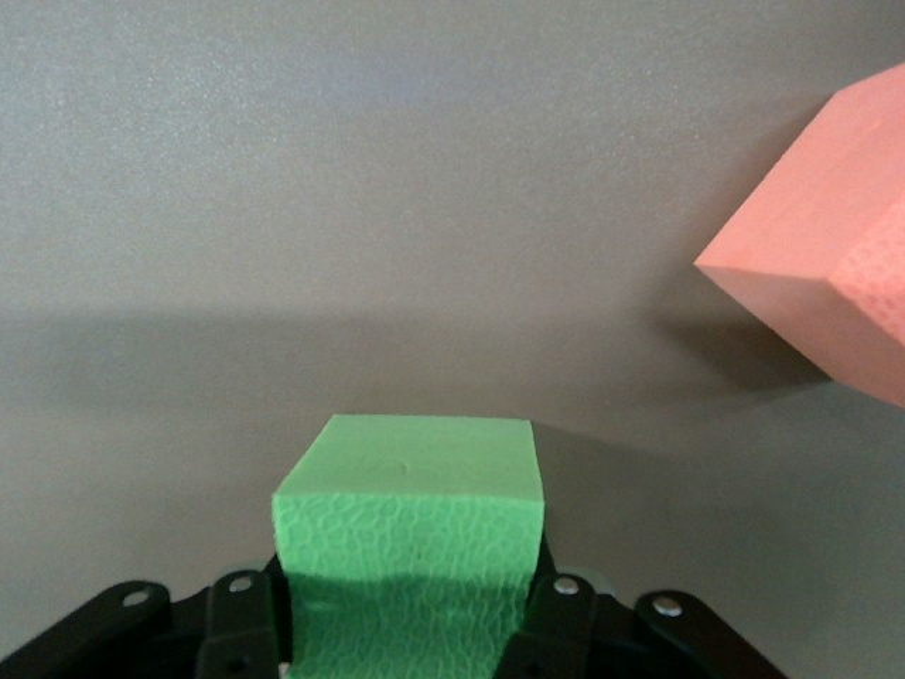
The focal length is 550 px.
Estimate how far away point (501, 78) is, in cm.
14.6
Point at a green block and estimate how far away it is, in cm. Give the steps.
Location: (410, 517)
Edges: (277, 547), (538, 547)
Size in the image = 538 - 277 = 261 px
Real size: about 5.3 cm
Depth = focal length * real size / size in the image = 550 * 5.3 / 261 = 11.2 cm
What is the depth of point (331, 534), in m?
0.110
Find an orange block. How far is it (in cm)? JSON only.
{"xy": [809, 253], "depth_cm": 10.8}
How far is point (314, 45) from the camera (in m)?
0.145
